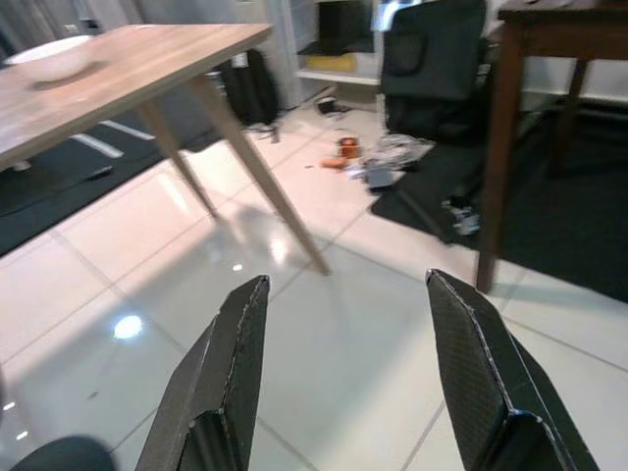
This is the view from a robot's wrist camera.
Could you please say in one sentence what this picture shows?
It shows an indoor room with a shiny tiled floor and wooden furniture, seen between two dark gripper fingers.
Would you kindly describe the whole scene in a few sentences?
Two black gripper fingers reach into view over a glossy, pale tiled floor. A light wooden table with a white bowl on it stands at the left, and a piece of dark brown wooden furniture stands at the right. Farther back there are dark mats, a black bag, a black chair-like object and a small pile of cables and other items on the floor.
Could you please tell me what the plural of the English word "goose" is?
The plural of "goose" is "geese".
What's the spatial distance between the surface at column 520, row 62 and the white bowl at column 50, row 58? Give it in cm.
82.6 cm
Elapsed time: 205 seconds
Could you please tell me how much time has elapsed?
The elapsed time is 205 seconds.
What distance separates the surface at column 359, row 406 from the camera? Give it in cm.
87.1 cm
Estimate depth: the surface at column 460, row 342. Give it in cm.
8.8 cm
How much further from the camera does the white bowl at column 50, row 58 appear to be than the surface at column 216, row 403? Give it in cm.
65.4 cm
